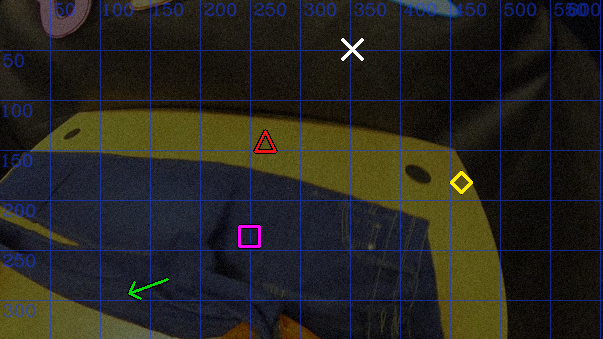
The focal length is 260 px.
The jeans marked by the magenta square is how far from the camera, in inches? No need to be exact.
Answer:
12 in
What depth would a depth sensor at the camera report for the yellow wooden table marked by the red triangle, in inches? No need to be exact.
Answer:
20 in
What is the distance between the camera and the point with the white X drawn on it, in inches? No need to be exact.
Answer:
18 in
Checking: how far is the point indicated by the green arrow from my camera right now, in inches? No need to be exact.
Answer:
8 in
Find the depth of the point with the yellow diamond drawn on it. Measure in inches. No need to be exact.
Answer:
19 in
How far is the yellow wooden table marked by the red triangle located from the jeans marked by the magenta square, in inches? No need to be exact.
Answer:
10 in
